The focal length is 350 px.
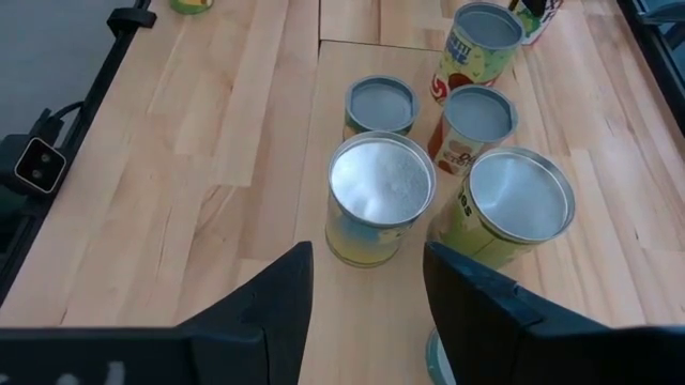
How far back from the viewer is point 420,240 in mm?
307

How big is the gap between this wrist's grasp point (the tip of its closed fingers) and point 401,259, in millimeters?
197

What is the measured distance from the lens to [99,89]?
16.60 inches

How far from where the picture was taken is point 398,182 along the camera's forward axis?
0.222 m

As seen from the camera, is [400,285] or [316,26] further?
[316,26]

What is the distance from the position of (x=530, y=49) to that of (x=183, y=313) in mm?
556

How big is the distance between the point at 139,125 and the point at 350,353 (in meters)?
0.343

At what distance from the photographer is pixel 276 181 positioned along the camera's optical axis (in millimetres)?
376

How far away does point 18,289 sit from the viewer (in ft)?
1.028

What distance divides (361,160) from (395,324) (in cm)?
13.6

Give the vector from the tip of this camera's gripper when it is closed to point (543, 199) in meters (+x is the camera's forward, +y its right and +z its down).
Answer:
(0.113, 0.120, -0.016)

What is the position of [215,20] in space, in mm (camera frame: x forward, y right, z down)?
(488, -177, -248)

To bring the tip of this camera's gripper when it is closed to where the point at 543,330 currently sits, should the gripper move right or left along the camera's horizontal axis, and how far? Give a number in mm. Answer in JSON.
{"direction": "right", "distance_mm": 22}

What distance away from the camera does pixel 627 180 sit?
406mm

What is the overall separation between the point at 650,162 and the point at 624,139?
38 mm

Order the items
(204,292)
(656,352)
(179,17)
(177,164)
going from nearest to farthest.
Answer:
(656,352) → (204,292) → (177,164) → (179,17)

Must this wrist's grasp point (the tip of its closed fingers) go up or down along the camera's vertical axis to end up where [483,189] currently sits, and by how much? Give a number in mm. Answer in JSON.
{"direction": "up", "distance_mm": 23}

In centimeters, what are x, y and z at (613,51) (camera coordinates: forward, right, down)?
(50.7, 40.2, -21.3)

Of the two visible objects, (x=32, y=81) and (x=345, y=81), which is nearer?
(x=345, y=81)

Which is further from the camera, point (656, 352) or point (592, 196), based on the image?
point (592, 196)

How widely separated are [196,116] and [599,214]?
47.4cm

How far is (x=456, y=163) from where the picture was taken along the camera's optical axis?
32.5 cm

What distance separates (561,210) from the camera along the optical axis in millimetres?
219

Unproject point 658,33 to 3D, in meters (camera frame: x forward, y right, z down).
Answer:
(0.508, 0.468, -0.239)

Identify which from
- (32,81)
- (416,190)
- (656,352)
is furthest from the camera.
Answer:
(32,81)

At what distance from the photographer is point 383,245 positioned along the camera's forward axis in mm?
241

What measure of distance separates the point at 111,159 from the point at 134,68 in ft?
0.450
